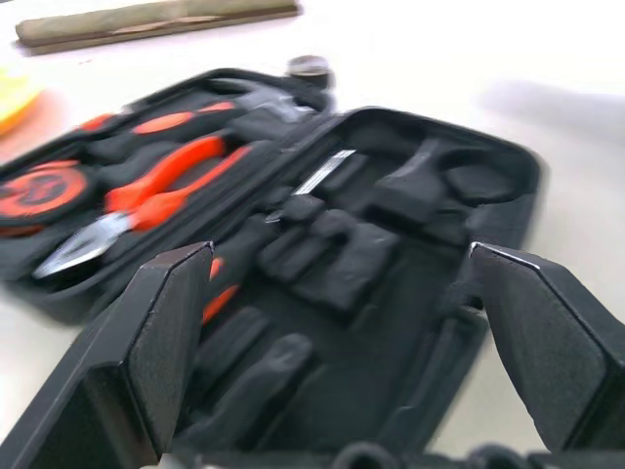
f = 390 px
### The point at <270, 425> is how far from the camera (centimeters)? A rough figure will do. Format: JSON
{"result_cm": 14}

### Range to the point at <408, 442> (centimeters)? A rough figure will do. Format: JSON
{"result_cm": 12}

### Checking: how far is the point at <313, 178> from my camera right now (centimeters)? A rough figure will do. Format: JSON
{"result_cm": 24}

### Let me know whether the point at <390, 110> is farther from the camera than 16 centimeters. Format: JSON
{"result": true}

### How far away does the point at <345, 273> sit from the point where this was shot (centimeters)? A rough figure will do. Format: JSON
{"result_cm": 18}

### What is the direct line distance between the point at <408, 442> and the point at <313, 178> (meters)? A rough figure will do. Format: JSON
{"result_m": 0.16}

